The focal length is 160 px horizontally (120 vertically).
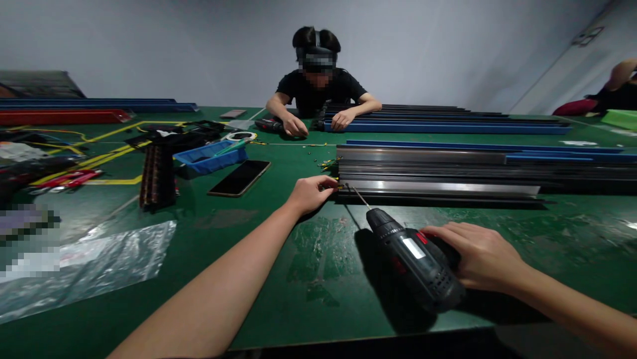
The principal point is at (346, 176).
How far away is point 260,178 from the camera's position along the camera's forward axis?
41.8cm

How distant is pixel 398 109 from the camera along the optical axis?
91.8 centimetres

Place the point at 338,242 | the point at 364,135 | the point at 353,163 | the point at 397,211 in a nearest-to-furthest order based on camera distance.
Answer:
the point at 338,242 < the point at 397,211 < the point at 353,163 < the point at 364,135

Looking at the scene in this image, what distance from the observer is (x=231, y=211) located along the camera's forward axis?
13.07 inches

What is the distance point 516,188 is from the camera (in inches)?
15.65

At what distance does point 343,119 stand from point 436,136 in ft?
1.439

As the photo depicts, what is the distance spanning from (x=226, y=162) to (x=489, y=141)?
3.397 ft

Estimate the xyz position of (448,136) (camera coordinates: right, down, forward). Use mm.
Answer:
(475, -248, 746)

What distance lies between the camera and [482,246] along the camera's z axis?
7.56 inches

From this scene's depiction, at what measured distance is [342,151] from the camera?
1.535 feet

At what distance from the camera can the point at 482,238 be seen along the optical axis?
0.201 m

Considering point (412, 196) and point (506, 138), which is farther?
point (506, 138)

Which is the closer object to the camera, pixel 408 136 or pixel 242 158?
pixel 242 158

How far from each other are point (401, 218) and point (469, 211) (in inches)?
6.54

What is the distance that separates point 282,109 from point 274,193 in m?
0.531

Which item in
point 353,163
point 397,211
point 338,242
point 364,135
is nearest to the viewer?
point 338,242

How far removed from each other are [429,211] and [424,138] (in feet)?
1.646

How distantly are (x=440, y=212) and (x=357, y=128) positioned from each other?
1.779ft

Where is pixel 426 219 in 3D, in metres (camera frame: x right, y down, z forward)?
(0.168, 0.121, 0.337)

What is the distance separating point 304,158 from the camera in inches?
20.33

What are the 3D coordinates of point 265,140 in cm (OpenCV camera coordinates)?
(-31.1, -18.7, 61.6)

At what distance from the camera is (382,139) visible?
69.9cm
